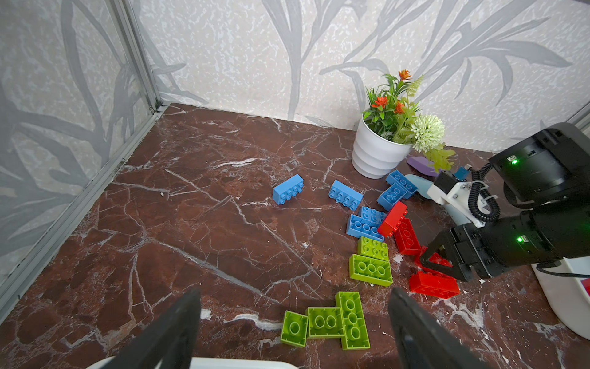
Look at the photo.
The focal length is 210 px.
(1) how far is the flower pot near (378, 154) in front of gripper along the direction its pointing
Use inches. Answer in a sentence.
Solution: Measured along the approach axis, the fingertips are short of the flower pot near (378, 154) by 13.8 inches.
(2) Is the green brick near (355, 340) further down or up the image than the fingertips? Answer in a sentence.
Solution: The green brick near (355, 340) is further down in the image.
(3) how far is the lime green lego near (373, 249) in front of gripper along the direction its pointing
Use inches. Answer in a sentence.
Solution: Measured along the approach axis, the fingertips are short of the lime green lego near (373, 249) by 8.3 inches.
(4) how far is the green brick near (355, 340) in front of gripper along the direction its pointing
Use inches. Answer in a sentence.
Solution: Measured along the approach axis, the fingertips are short of the green brick near (355, 340) by 3.9 inches.
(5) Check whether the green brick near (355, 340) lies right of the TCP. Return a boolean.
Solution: True
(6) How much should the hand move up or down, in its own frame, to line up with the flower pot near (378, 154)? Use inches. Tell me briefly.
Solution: Move 2.2 inches down.
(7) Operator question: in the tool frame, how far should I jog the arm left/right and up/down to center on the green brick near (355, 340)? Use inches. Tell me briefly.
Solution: It's 3.3 inches to the right and 8.4 inches down.
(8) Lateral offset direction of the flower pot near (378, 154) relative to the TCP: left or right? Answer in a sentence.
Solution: Compared with the jaws, the flower pot near (378, 154) is off to the right.
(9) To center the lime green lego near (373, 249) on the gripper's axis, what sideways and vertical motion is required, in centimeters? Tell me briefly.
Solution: You'd move 14.2 centimeters to the right and 16.9 centimeters down.
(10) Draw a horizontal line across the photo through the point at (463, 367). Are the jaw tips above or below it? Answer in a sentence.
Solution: In the photo, the jaw tips are above the point at (463, 367).
